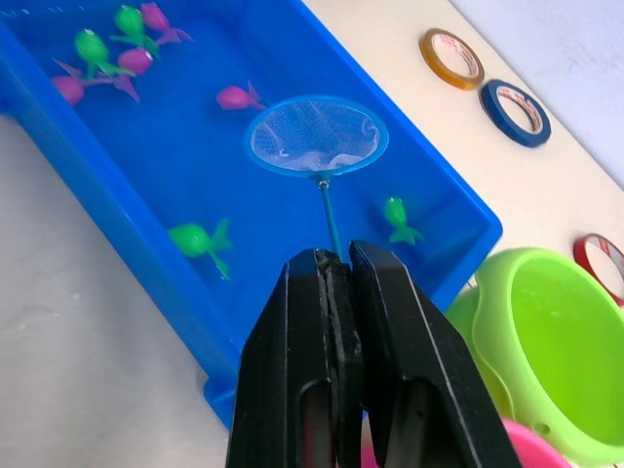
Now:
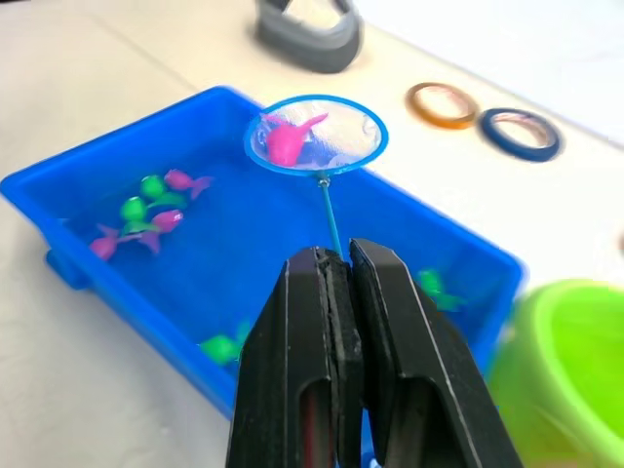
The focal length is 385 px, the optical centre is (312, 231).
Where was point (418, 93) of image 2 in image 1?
[432, 37]
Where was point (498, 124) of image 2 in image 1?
[498, 97]
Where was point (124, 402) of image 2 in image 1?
[36, 253]
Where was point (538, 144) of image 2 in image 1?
[529, 129]
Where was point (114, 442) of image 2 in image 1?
[15, 293]
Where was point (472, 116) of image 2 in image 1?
[476, 80]
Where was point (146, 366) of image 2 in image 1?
[72, 221]
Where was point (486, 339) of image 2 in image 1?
[451, 284]
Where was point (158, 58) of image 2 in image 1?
out of view
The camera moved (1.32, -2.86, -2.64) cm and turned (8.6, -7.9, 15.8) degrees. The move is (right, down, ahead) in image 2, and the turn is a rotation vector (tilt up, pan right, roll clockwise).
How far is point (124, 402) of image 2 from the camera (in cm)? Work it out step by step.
Match in image 1: (36, 253)
Lens distortion: small
Corrected for the turn = (36, 253) rotated by (-8.6, 7.9, -15.8) degrees = (124, 371)
Shift in y = 371 - 402 = -31 px
Pixels from centre = 371 - 231 = 140 px
Depth = (focal length * move down - pixels from centre * move ahead) / shift = (385 * (-2.86) - 140 * (-2.64)) / (-31) = (-1101.1 - (-369.6)) / (-31) = -731.5 / (-31) = 23.6 cm
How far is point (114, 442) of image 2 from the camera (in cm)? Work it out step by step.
Match in image 1: (15, 293)
Lens distortion: small
Corrected for the turn = (15, 293) rotated by (-8.6, 7.9, -15.8) degrees = (113, 415)
Shift in y = 415 - 442 = -27 px
Pixels from centre = 415 - 231 = 184 px
Depth = (focal length * move down - pixels from centre * move ahead) / shift = (385 * (-2.86) - 184 * (-2.64)) / (-27) = (-1101.1 - (-485.76)) / (-27) = -615.34 / (-27) = 22.8 cm
